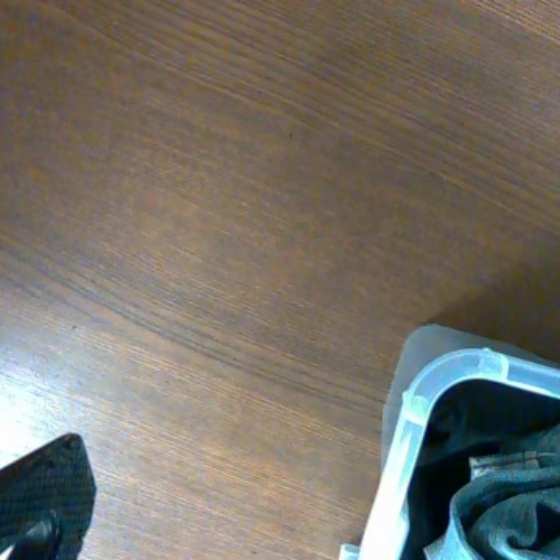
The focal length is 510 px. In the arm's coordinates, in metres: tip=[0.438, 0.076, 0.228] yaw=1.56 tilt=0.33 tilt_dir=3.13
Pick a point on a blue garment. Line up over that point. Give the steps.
Blue garment: at (517, 520)
Going straight down, the gripper lands at: (340, 287)
Error right in the picture ≈ 0.075 m
Error up in the picture ≈ -0.079 m
Picture right, in the arm's axes = (cos(yaw), sin(yaw)) = (cos(1.56), sin(1.56)) = (0.011, 1.000)
Picture up, in the arm's axes = (-sin(yaw), cos(yaw)) = (-1.000, 0.011)
Move = error right × picture right + error up × picture up = 0.075 × (0.011, 1.000) + (-0.079) × (-1.000, 0.011) = (0.080, 0.074) m
Target = tip + move = (0.438, 0.076) + (0.080, 0.074) = (0.518, 0.150) m
Distance to move = √(0.080² + 0.074²) = 0.109 m
Lined up before moving (within 0.02 m)? 0.109 ≥ 0.02, so no
